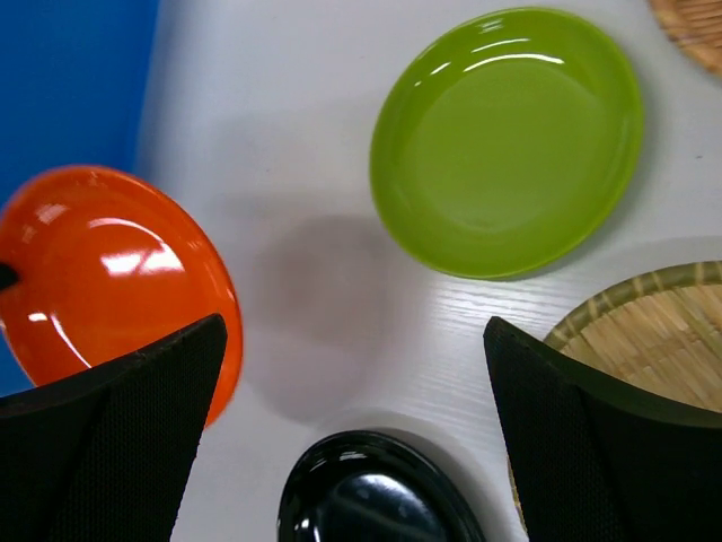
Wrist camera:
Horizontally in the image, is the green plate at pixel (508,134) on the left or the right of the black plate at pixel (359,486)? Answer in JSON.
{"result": "right"}

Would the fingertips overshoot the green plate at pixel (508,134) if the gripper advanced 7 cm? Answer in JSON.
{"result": false}

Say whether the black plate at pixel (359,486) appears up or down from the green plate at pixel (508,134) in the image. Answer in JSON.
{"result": "down"}

